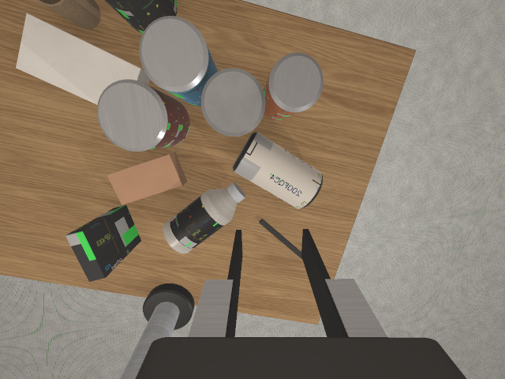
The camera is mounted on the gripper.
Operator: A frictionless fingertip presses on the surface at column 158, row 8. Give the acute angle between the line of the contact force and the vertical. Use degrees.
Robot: 90°
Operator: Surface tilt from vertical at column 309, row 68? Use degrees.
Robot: 90°
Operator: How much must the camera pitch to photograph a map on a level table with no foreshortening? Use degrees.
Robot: 14°
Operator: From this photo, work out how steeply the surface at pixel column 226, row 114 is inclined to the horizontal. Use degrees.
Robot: 0°
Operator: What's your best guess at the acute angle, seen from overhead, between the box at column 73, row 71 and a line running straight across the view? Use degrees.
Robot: 25°
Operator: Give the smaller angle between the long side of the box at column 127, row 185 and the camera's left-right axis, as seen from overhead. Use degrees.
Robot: 18°
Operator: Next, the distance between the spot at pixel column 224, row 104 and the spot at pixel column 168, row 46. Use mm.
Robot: 72 mm
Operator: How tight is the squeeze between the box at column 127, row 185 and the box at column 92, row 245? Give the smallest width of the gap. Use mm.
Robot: 13 mm
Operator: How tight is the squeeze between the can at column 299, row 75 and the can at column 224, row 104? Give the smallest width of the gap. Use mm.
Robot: 4 mm
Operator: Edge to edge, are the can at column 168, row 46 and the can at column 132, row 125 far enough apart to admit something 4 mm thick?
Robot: Yes
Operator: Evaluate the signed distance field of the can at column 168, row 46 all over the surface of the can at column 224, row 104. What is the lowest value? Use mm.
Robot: 5 mm
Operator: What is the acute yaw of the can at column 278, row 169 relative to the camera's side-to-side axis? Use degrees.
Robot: 31°
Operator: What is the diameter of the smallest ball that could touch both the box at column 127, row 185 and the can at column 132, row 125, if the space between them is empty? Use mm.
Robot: 10 mm
